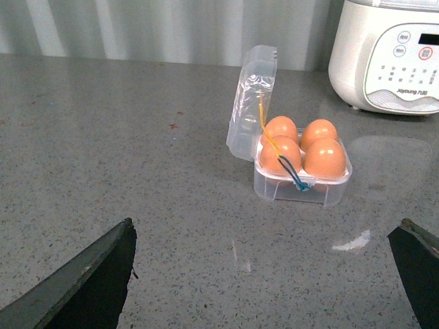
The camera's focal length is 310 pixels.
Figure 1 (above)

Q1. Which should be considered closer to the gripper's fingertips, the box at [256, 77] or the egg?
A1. the box

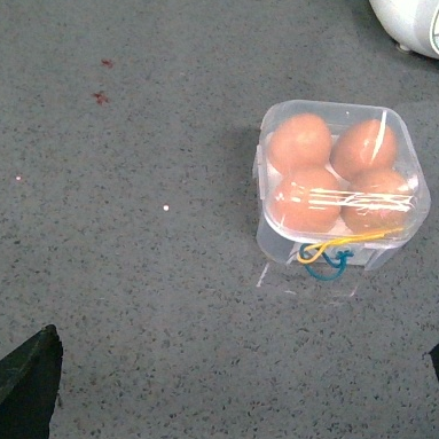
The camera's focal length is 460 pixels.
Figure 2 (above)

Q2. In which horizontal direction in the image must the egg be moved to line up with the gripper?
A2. left

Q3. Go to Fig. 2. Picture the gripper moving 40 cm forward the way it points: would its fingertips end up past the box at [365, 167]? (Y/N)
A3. Y

